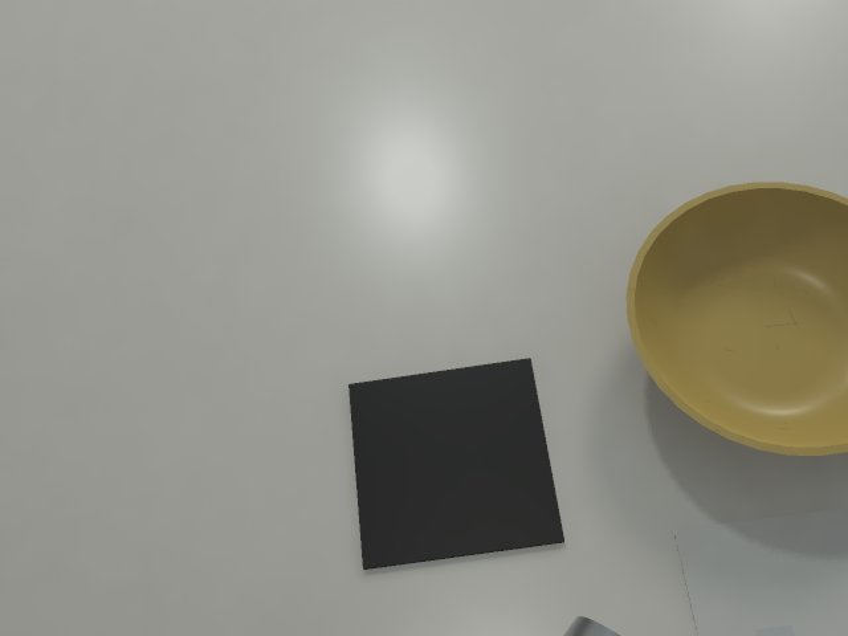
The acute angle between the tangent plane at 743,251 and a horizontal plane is 39 deg.
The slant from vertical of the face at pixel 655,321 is 42 deg.
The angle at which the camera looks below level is 62 deg.
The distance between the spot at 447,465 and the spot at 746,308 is 0.133 metres.
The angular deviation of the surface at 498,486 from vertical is 90 deg.
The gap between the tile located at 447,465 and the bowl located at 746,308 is 0.043 metres.
